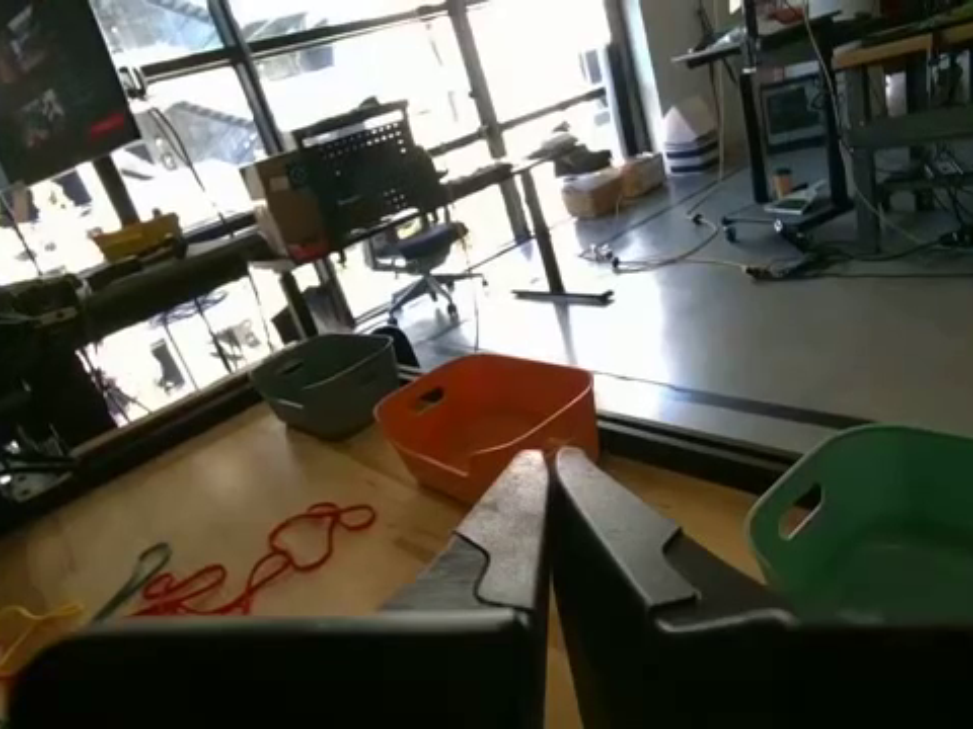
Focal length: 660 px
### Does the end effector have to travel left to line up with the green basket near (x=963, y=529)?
nope

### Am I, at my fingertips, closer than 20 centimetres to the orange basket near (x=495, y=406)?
nope

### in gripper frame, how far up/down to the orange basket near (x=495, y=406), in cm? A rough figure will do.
Move the gripper 15 centimetres down.

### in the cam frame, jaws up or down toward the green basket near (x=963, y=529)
Down from the camera's view.

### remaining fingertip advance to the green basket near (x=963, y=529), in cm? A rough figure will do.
14 centimetres.

